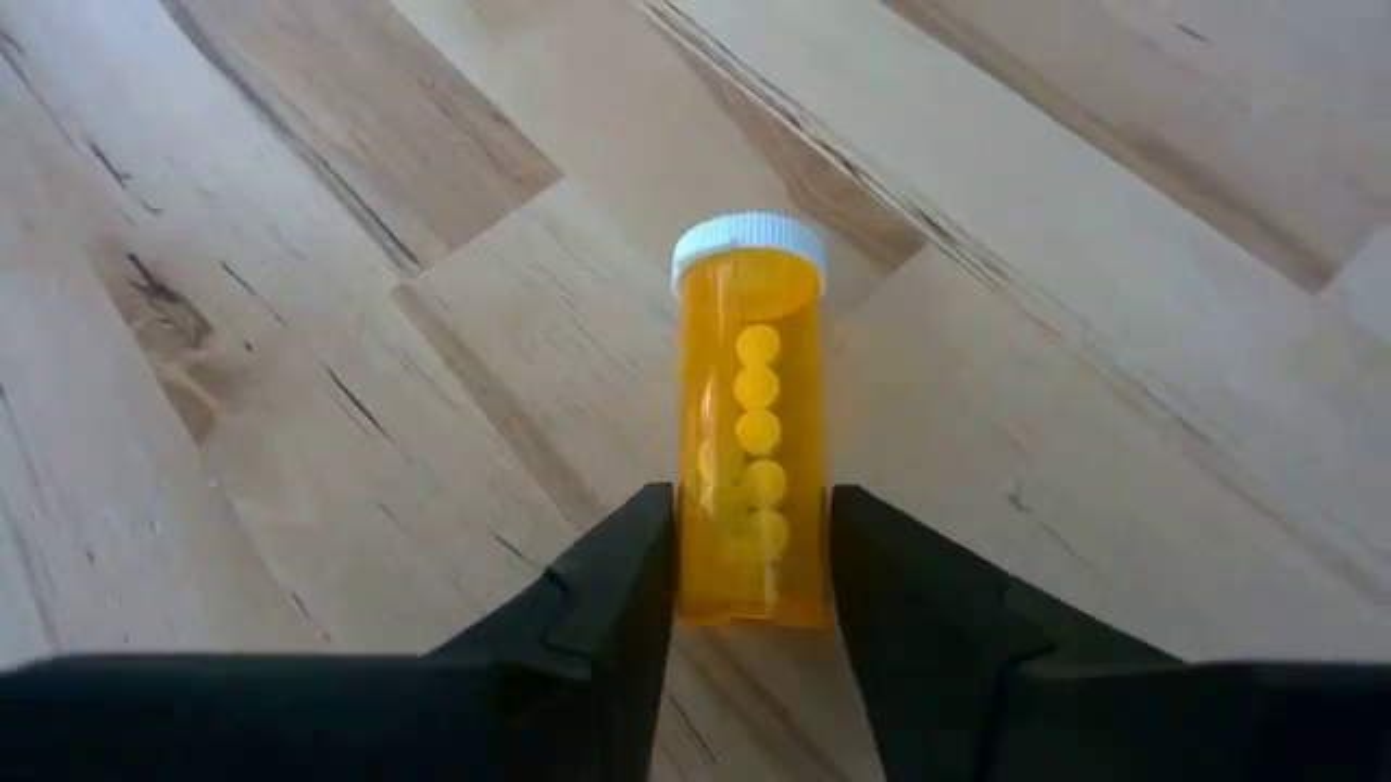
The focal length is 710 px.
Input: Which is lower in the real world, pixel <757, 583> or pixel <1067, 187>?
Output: pixel <1067, 187>
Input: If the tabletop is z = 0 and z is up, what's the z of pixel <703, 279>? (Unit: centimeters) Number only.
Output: 2.6
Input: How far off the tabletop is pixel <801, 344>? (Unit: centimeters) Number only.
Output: 2.5
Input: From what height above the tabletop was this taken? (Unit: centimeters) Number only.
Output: 11.8
